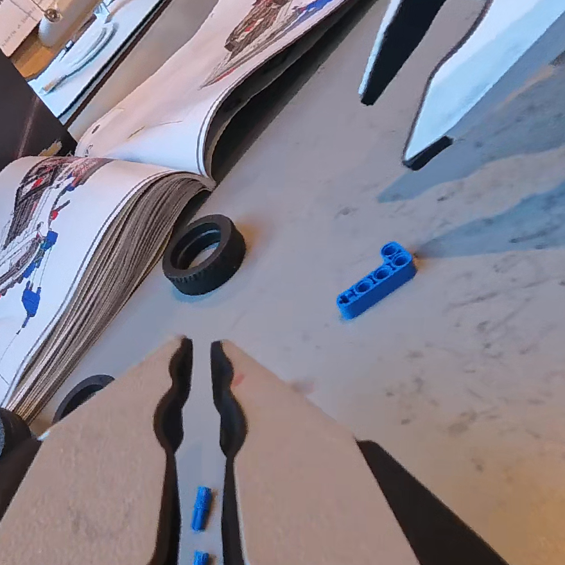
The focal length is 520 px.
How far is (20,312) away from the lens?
11.45 inches

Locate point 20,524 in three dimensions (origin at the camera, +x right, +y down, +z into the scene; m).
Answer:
(-0.039, 0.036, 0.067)

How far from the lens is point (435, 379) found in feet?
0.572

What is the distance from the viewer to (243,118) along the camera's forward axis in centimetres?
36.0

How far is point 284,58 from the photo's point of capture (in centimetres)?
34.5

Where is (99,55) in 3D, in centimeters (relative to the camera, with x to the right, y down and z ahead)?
(-21.4, -24.5, 62.7)

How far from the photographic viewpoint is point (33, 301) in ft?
0.941

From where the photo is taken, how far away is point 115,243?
0.280m

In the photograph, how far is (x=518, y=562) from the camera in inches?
5.08

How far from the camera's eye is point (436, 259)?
8.21 inches

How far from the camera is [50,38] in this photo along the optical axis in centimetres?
49.8
